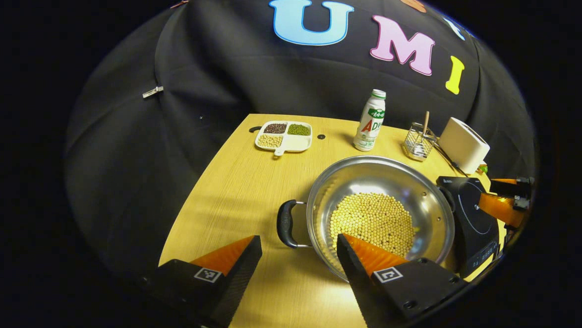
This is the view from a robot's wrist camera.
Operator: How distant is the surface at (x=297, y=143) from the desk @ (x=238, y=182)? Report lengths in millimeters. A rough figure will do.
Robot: Approximately 204 millimetres.
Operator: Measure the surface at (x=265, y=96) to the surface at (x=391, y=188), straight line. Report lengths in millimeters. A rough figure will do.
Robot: Approximately 603 millimetres.
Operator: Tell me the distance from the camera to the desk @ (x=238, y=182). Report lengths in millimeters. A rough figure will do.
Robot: Approximately 341 millimetres.
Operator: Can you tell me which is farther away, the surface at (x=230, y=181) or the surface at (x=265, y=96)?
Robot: The surface at (x=265, y=96).
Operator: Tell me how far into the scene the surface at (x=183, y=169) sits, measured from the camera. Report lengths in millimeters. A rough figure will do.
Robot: Approximately 636 millimetres.
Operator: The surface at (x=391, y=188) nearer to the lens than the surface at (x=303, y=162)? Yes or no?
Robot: Yes.
